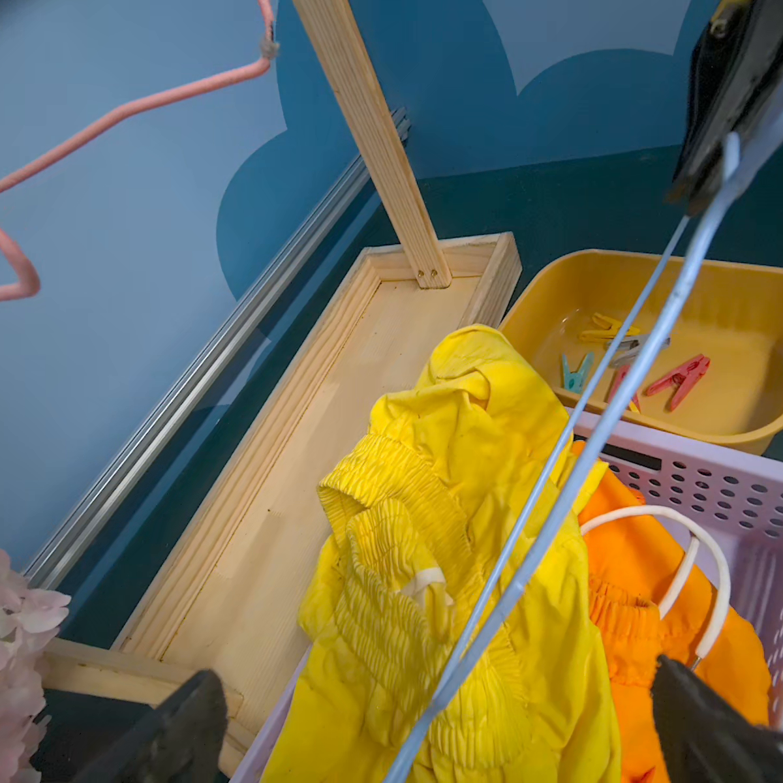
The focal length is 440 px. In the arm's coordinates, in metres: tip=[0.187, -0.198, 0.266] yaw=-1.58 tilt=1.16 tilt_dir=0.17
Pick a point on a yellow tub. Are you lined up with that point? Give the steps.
Yellow tub: pixel (766, 284)
Where the gripper would land, going straight down: (550, 733)
Error right in the image ≈ 0.210 m
Error up in the image ≈ 0.284 m
Image right, in the arm's axes = (cos(yaw), sin(yaw)) = (cos(-1.58), sin(-1.58)) = (-0.009, -1.000)
Image up, in the arm's axes = (-sin(yaw), cos(yaw)) = (1.000, -0.009)
Move = error right × image right + error up × image up = 0.210 × (-0.009, -1.000) + 0.284 × (1.000, -0.009) = (0.282, -0.213) m
Target = tip + move = (0.187, -0.198) + (0.282, -0.213) = (0.469, -0.411) m
Distance to move = √(0.282² + (-0.213)²) = 0.353 m
Lined up (within 0.02 m)? 0.353 ≥ 0.02, so no
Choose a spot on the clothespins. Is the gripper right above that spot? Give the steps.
Clothespins: pixel (681, 380)
Where the gripper would land, going straight down: (550, 733)
Error right in the image ≈ 0.139 m
Error up in the image ≈ 0.251 m
Image right, in the arm's axes = (cos(yaw), sin(yaw)) = (cos(-1.58), sin(-1.58)) = (-0.009, -1.000)
Image up, in the arm's axes = (-sin(yaw), cos(yaw)) = (1.000, -0.009)
Move = error right × image right + error up × image up = 0.139 × (-0.009, -1.000) + 0.251 × (1.000, -0.009) = (0.250, -0.141) m
Target = tip + move = (0.187, -0.198) + (0.250, -0.141) = (0.437, -0.339) m
Distance to move = √(0.250² + (-0.141)²) = 0.287 m
Lined up (within 0.02 m)? 0.287 ≥ 0.02, so no
